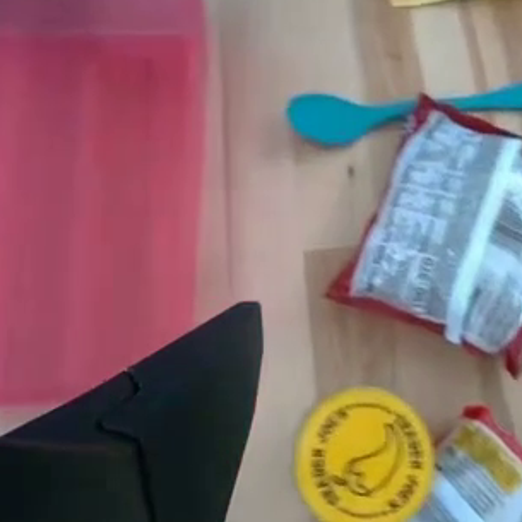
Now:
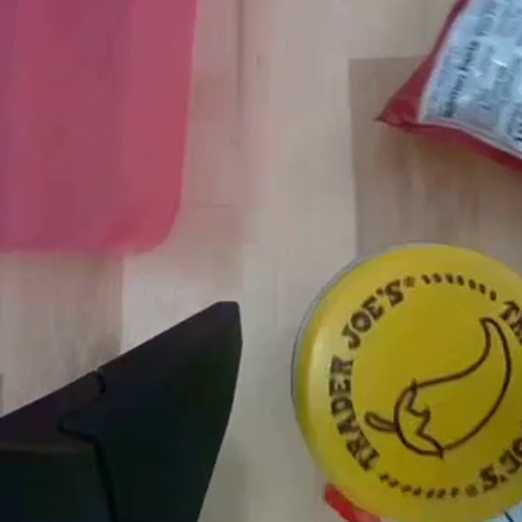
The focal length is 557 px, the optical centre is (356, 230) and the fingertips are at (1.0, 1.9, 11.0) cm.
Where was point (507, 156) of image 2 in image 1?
[409, 315]
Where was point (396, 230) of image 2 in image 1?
[340, 367]
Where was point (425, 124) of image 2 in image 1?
[355, 297]
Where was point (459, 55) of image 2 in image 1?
[373, 254]
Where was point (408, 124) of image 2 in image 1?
[344, 297]
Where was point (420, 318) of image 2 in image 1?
[355, 425]
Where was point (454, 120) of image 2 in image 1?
[373, 294]
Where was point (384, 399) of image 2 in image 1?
[339, 468]
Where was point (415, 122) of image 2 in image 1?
[348, 296]
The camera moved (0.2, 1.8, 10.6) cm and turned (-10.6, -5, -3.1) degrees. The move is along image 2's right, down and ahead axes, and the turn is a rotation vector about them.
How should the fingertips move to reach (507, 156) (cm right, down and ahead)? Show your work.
In image 1: (409, 315)
Lens distortion: small
Corrected for the turn = (409, 315) rotated by (10.6, 5, 3.1) degrees = (456, 216)
Parallax in y = 216 − 156 = 60 px
Pixels from centre = 216 − 230 = -14 px
Depth = (focal length × move down − pixels from centre × move ahead) ÷ parallax = (557 × 1.8 − (-14) × 10.6) ÷ 60 = (1002.6 − (-148.4)) ÷ 60 = 1151 ÷ 60 = 19.2 cm
Right of the camera = (x − centre x) × depth ÷ focal length = (507 − 356) × 19.2 ÷ 557 = 5.2 cm
Down from the camera = (y − centre y) × depth ÷ focal length = (156 − 230) × 19.2 ÷ 557 = -2.6 cm
Offset = (right, down, depth) − fingertips = (5.2, -2.6, 19.2) − (1.0, 1.9, 11.0) = (4.2, -4.5, 8.2) cm
Would the fingertips close on that exact spot? no
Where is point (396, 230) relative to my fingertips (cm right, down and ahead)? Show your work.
In image 1: (340, 367)
Lens distortion: small
Corrected for the turn = (340, 367) rotated by (10.6, 5, 3.1) degrees = (384, 262)
Parallax in y = 262 − 230 = 32 px
Pixels from centre = 262 − 230 = 32 px
Depth = (focal length × move down − pixels from centre × move ahead) ÷ parallax = (557 × 1.8 − 32 × 10.6) ÷ 32 = (1002.6 − 339.2) ÷ 32 = 663.4 ÷ 32 = 20.7 cm
Right of the camera = (x − centre x) × depth ÷ focal length = (396 − 356) × 20.7 ÷ 557 = 1.5 cm
Down from the camera = (y − centre y) × depth ÷ focal length = (230 − 230) × 20.7 ÷ 557 = 0.0 cm
Offset = (right, down, depth) − fingertips = (1.5, 0.0, 20.7) − (1.0, 1.9, 11.0) = (0.5, -1.9, 9.7) cm
Would the fingertips close on that exact spot? no
